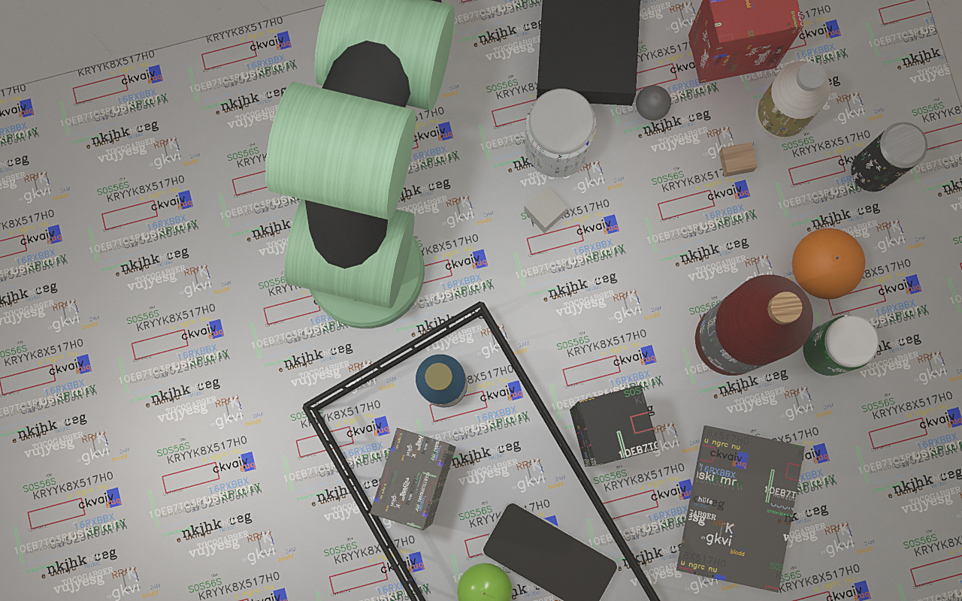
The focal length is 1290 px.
Is the phone at (549,556) less than 0.61 m out from the lens? Reply YES or NO.
NO.

Check: the surface at (495,197) nearer than 2 m to camera? Reply YES or NO.
YES.

Guess how far the surface at (721,478) is from the lens. Give it in meters.
1.52 m.

The bottle at (754,325) or the cube at (546,209), which one's closer?
The bottle.

What's the distance from my viewpoint to the box at (412,479) in meters?
1.38 m.

how far the bottle at (754,325) from the phone at (549,556)
Give it in meters.
0.41 m.

Check: the surface at (309,74) nearer than 4 m to camera? Reply YES or NO.
YES.

How far is the cube at (546,209) away from the box at (412,479) in meters?
0.38 m.

